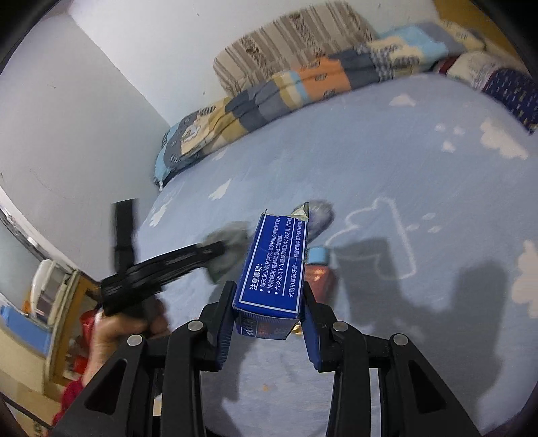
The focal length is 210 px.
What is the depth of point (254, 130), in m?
0.758
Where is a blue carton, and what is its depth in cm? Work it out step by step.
Pixel: (274, 266)
Endpoints: (241, 273), (303, 280)
Apparent span = √((303 − 241)² + (280 − 273)²) = 62 px
True span ≈ 3.2 cm
Depth = focal length × true span ÷ apparent span = 210 × 3.2 ÷ 62 = 10.8 cm
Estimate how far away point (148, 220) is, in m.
0.803
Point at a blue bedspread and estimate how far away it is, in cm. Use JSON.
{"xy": [420, 188], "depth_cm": 22.6}
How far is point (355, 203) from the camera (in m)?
0.279
